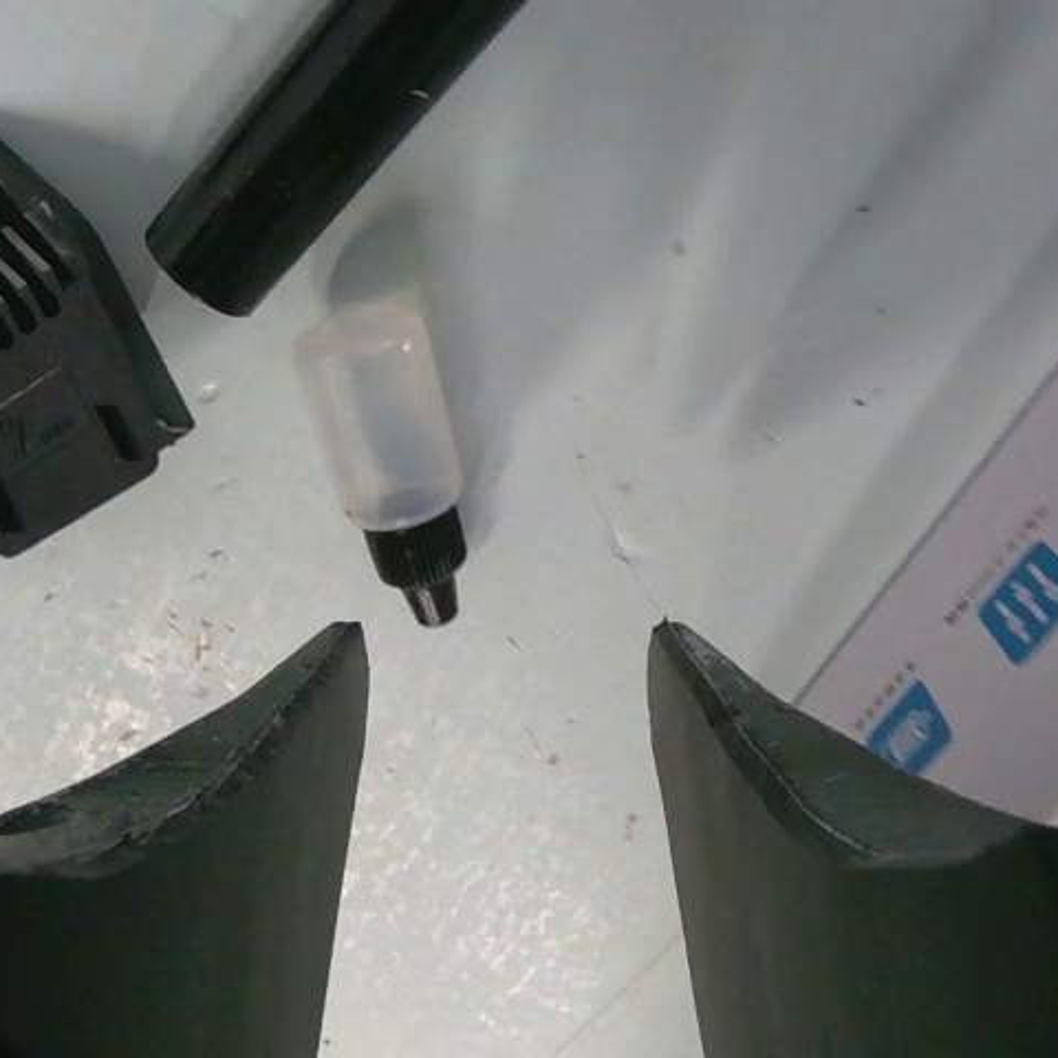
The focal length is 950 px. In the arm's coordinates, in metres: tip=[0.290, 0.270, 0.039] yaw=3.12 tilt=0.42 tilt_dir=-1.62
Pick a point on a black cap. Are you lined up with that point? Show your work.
Black cap: pixel (422, 552)
Going straight down, the gripper lands at: (506, 560)
Error right in the image ≈ -0.013 m
Error up in the image ≈ 0.011 m
Image right, in the arm's axes = (cos(yaw), sin(yaw)) = (cos(3.12), sin(3.12)) = (-1.000, 0.022)
Image up, in the arm's axes = (-sin(yaw), cos(yaw)) = (-0.022, -1.000)
Move = error right × image right + error up × image up = -0.013 × (-1.000, 0.022) + 0.011 × (-0.022, -1.000) = (0.013, -0.011) m
Target = tip + move = (0.290, 0.270) + (0.013, -0.011) = (0.303, 0.259) m
Distance to move = √(0.013² + (-0.011)²) = 0.017 m
Lined up (within 0.02 m)? 0.017 < 0.02, so yes
